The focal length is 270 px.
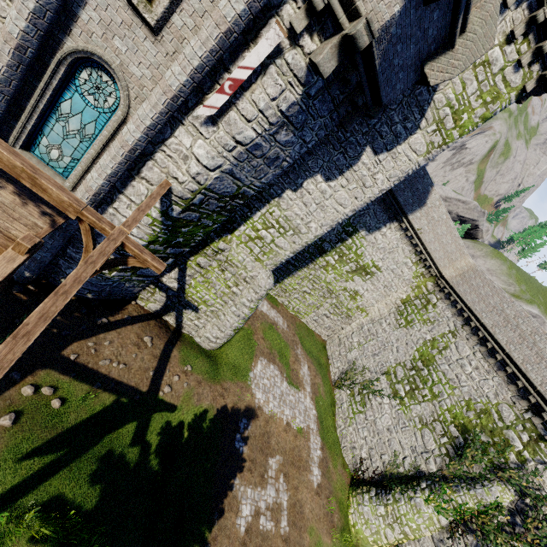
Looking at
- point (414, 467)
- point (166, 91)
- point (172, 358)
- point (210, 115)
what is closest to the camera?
point (166, 91)

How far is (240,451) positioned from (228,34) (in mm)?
16983

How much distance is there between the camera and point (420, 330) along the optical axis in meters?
23.9

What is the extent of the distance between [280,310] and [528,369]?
17.4 meters

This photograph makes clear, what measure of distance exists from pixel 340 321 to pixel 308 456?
13.8m

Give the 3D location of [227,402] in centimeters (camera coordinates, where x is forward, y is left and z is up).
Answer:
(1528, 255, -719)

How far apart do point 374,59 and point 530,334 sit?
20.5 meters

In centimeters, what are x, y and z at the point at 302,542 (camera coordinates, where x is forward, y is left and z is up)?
(1449, -156, -1424)

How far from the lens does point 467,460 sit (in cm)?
1639

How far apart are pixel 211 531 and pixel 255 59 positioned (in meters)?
16.8

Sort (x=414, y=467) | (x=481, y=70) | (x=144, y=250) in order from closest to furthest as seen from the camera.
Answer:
(x=144, y=250), (x=481, y=70), (x=414, y=467)

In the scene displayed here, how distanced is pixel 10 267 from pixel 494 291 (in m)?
27.7

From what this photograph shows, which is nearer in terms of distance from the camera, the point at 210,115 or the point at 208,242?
the point at 210,115

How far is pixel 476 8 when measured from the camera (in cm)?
739

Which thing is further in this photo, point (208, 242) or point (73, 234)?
point (208, 242)

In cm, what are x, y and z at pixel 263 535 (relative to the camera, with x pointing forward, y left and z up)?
(1309, 47, -1254)

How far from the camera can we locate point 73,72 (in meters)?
7.23

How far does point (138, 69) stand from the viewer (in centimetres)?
704

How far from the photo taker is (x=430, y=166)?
75000 mm

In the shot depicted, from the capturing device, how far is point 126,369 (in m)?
11.6

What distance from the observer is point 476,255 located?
58312mm

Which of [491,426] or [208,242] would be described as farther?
[491,426]

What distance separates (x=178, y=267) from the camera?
45.2ft
